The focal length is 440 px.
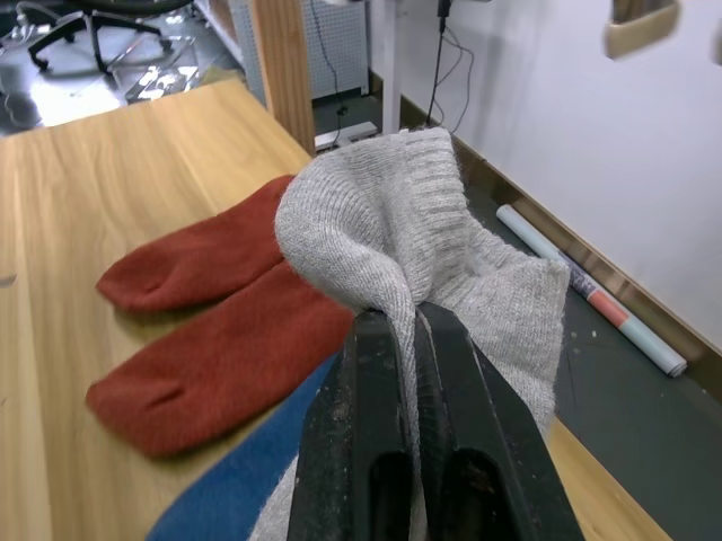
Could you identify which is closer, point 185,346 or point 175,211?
point 185,346

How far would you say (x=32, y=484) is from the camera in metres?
0.225

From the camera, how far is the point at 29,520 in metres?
0.214

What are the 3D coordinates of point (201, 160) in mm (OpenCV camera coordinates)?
(-163, -107, 444)

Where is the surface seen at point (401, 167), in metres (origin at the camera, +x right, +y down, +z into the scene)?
(0.010, -0.026, 0.118)

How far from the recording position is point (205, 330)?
0.281 metres

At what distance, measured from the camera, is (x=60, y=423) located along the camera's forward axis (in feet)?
0.815

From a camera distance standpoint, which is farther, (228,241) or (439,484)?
(228,241)

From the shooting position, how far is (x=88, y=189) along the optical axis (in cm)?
41.3

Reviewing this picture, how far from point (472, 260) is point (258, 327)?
0.646ft

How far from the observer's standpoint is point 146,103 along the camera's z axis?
21.02 inches

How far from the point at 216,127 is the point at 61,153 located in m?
0.161

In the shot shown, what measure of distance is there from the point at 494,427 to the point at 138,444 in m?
0.229

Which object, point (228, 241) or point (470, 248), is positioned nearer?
point (470, 248)

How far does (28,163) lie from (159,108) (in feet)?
0.499

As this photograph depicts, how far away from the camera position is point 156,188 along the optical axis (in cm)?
41.1

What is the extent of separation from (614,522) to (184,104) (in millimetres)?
565

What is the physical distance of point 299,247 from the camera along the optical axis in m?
0.107

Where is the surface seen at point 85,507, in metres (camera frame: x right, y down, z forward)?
(-0.138, 0.121, 0.217)

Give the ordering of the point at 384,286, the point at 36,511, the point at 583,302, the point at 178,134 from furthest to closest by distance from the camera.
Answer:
the point at 583,302
the point at 178,134
the point at 36,511
the point at 384,286

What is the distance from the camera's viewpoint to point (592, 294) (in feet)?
3.565

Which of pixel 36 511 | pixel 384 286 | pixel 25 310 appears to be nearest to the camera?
pixel 384 286

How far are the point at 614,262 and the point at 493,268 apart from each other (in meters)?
1.160
